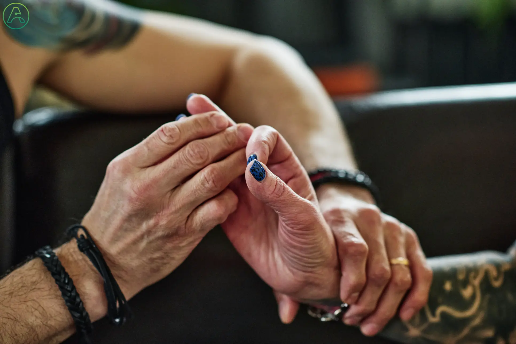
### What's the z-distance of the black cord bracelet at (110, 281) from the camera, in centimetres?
I'd say 47.6 cm.

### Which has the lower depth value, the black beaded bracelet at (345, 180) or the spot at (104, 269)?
That's the spot at (104, 269).

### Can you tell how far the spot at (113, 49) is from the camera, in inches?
23.5 in or so.

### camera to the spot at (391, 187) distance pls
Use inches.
Looks like 25.3 in.

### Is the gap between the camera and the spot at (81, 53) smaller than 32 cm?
Nope

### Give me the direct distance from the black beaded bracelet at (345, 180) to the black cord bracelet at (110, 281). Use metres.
Best guess: 0.197 m.

